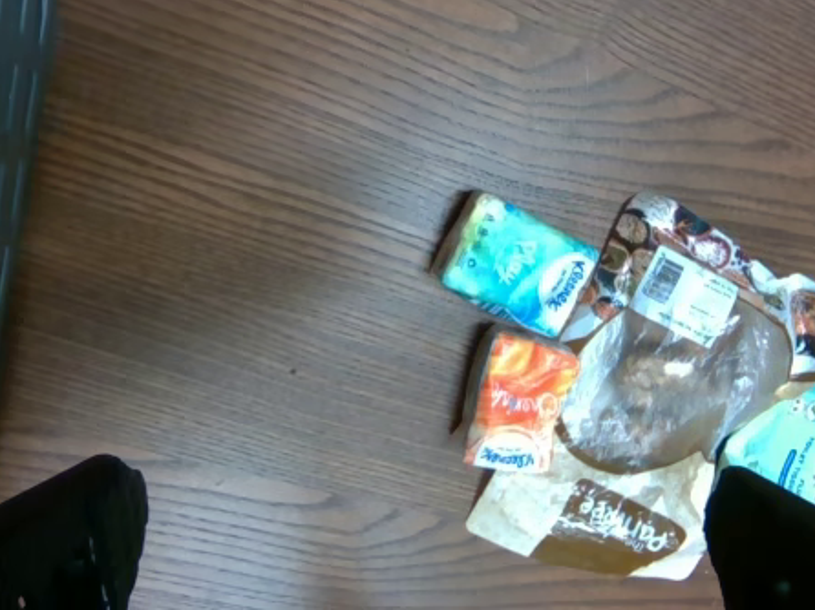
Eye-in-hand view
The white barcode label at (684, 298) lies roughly 273 mm from the fingertips.
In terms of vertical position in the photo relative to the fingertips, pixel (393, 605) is further down.
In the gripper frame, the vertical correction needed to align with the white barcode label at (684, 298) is 79 mm down.
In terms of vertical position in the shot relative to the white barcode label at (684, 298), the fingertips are further down.
